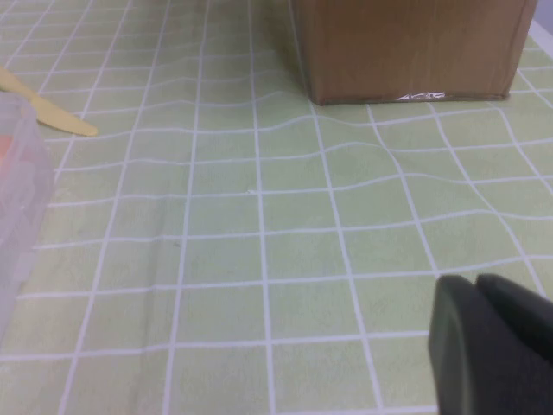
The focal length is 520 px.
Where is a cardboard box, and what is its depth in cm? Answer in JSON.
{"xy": [410, 43], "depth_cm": 39.7}
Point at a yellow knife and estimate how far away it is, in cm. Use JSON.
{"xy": [44, 112], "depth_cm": 44.0}
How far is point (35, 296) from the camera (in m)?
0.294
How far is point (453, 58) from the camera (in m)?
0.405
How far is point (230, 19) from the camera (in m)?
0.580
